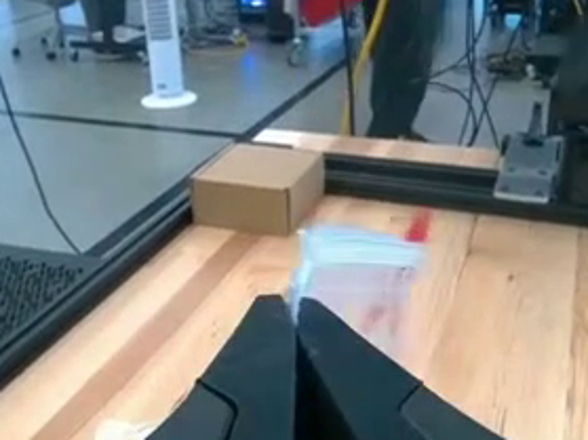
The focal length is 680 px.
(1) How far are the surface at (x=319, y=7) and the surface at (x=146, y=333) from each other (inches)? Digits only.
Solution: 141.6
(2) What distance separates the surface at (x=523, y=238) from the surface at (x=441, y=175) (inches)? Digits only.
Solution: 4.9
(3) The surface at (x=441, y=175) and the surface at (x=146, y=333): which is further from the camera?
Solution: surface at (x=441, y=175)
(4) Quick one: depth of the surface at (x=245, y=398) (inches)? Digits only.
Solution: 2.8
